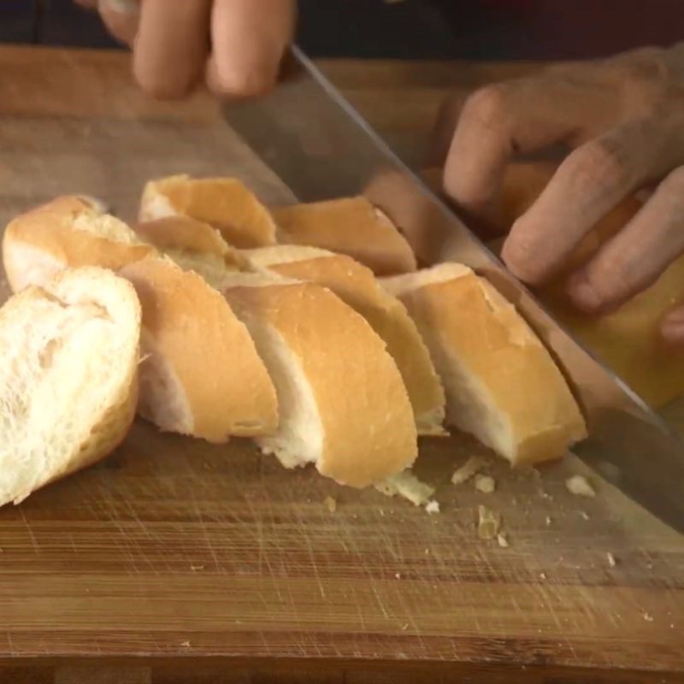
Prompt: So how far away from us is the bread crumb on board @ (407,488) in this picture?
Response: 0.427 metres

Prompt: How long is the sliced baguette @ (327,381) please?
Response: 0.068 metres

